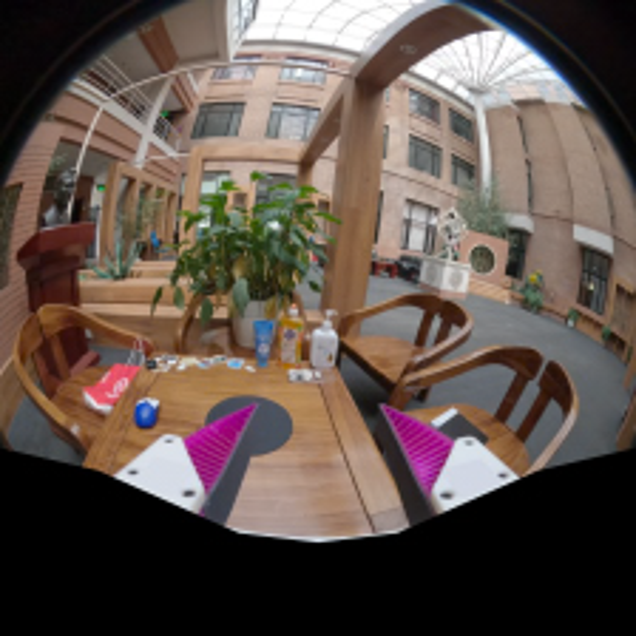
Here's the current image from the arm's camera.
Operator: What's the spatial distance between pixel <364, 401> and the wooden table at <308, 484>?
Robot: 1315 millimeters
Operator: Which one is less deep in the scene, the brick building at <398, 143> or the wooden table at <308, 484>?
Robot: the wooden table
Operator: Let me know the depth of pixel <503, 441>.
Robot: 692 millimeters
